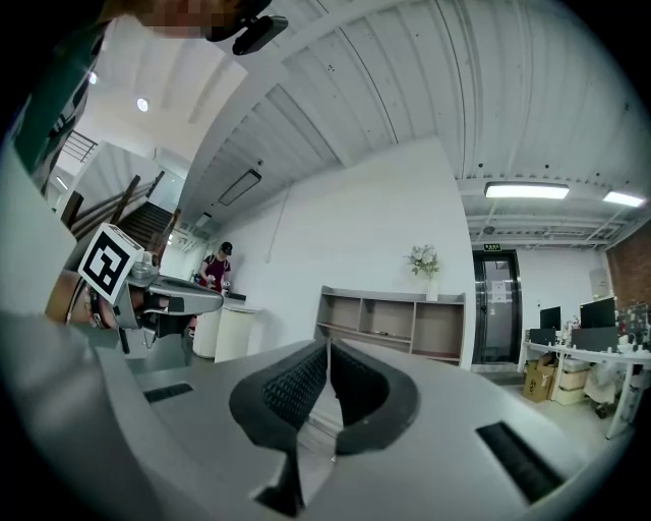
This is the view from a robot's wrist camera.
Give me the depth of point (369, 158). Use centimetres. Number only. 149.9
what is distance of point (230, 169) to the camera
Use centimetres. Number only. 201.4
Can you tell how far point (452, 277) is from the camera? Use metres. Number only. 0.759
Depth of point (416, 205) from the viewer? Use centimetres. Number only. 103.3
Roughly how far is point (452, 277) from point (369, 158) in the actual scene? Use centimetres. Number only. 148.5
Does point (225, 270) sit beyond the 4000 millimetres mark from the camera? No
